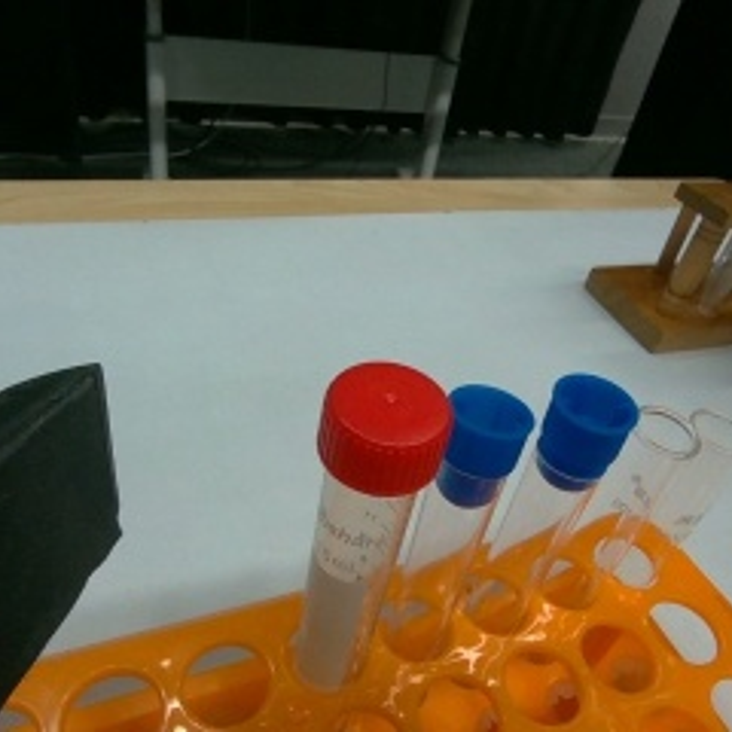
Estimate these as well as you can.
The object referred to as the blue cap at (x=593, y=413) is roughly 0.023 m long.
The camera is separated from the blue cap at (x=593, y=413) by 0.128 m.
distance from the blue cap at (x=593, y=413) to the blue-capped tube at (x=495, y=419) is roughly 0.021 m
From the image, the width of the blue cap at (x=593, y=413) is estimated at 0.014 m.
